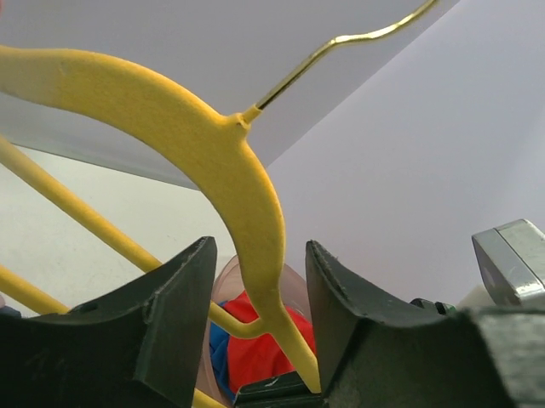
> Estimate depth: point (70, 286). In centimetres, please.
The estimated depth of point (70, 286) from the camera is 53.6 cm.
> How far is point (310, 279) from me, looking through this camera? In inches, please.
From the lens, point (310, 279) is about 5.0 in away.
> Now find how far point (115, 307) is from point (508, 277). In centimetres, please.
The segment joining point (508, 277) and point (115, 307) has a length of 13.7 cm.
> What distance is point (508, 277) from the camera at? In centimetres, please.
The distance between the lens and point (508, 277) is 12.8 cm.
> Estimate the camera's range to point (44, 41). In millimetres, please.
Along the camera's viewing axis, point (44, 41) is 535 mm out.
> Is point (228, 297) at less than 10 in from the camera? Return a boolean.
False
